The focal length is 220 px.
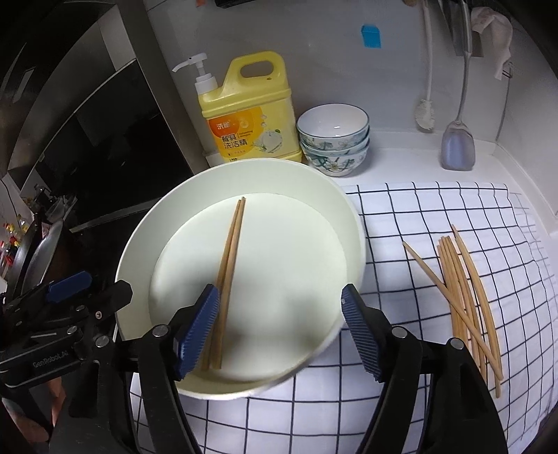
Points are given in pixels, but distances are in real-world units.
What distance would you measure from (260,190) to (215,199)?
7.4cm

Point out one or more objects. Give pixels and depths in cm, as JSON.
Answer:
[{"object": "checked cloth", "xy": [419, 217], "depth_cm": 26.7}]

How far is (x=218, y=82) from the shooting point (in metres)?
0.257

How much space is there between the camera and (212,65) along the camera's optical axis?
0.272 meters

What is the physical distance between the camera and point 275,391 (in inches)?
7.05

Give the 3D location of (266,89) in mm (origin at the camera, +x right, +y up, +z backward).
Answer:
(-19, 210, -249)

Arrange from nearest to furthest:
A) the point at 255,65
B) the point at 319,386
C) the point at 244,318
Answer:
the point at 319,386 < the point at 244,318 < the point at 255,65

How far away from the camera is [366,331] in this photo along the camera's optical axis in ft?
0.254

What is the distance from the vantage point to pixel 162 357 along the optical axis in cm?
6.0

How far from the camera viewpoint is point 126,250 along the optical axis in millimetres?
235

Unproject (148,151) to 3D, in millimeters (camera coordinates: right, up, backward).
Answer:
(-247, 164, -323)

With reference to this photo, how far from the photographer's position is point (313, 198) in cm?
27.2

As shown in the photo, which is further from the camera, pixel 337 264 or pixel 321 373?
pixel 337 264

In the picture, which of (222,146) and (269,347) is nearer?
(269,347)

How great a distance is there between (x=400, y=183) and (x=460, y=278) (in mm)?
171

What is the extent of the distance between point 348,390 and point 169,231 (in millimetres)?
320

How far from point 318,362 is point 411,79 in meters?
0.477

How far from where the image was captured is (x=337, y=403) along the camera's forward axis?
0.159 meters
